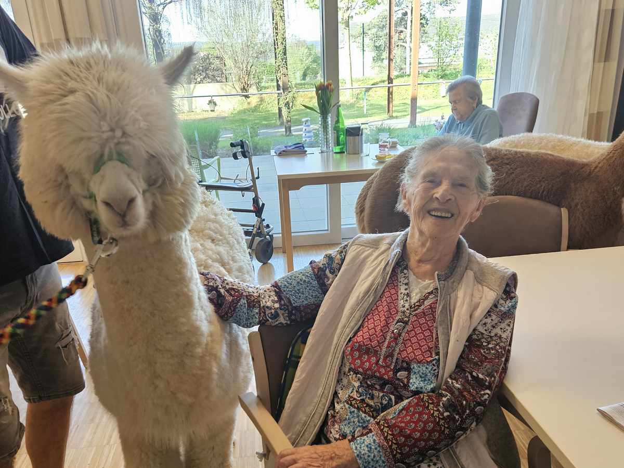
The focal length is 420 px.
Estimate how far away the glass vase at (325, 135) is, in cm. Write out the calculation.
Opposite edges: (325, 115), (326, 152)
Actual span ~ 27.4 cm
Span in the image = sqrt((326 - 325)**2 + (152 - 115)**2) = 37 px
Depth = focal length * actual span / span in the image = 420 * 27.4 / 37 = 311.0 cm
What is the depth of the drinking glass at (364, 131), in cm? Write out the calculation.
Opposite edges: (365, 122), (365, 155)
Actual span ~ 27.0 cm
Span in the image = 155 - 122 = 33 px
Depth = focal length * actual span / span in the image = 420 * 27.0 / 33 = 343.6 cm
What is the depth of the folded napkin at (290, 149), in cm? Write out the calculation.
Opposite edges: (274, 152), (306, 150)
Actual span ~ 23.7 cm
Span in the image = sqrt((306 - 274)**2 + (152 - 150)**2) = 32 px
Depth = focal length * actual span / span in the image = 420 * 23.7 / 32 = 311.1 cm
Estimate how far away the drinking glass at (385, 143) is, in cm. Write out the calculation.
Opposite edges: (384, 132), (384, 154)
Actual span ~ 15.4 cm
Span in the image = 154 - 132 = 22 px
Depth = focal length * actual span / span in the image = 420 * 15.4 / 22 = 294.0 cm
